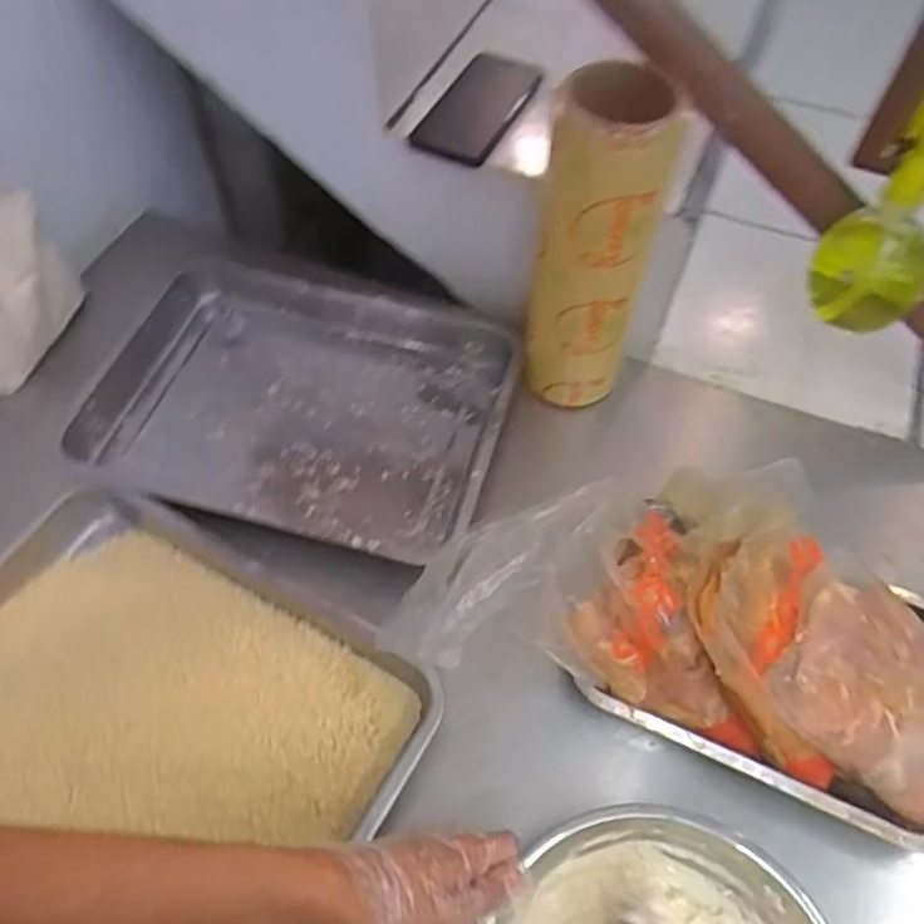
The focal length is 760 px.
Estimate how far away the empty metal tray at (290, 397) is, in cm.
75.7
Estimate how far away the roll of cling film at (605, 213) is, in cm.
66.1
